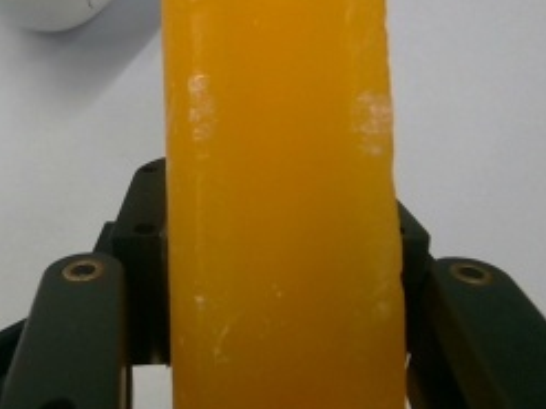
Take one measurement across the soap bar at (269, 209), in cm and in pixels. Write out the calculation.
Physical size ≈ 3.5 cm
Opposite edges: (170, 212), (395, 207)
Apparent size = √((395 − 170)² + (212 − 207)²) = 225 px
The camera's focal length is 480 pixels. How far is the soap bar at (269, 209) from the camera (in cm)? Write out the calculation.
Depth = focal length × physical size ÷ apparent size = 480 × 3.5 ÷ 225 = 7.5 cm
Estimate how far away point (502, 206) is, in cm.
23.5
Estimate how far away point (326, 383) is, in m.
0.072
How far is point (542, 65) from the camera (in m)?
0.258
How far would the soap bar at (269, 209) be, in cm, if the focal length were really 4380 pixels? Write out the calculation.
Depth = focal length × physical size ÷ apparent size = 4380 × 3.5 ÷ 225 = 68.1 cm
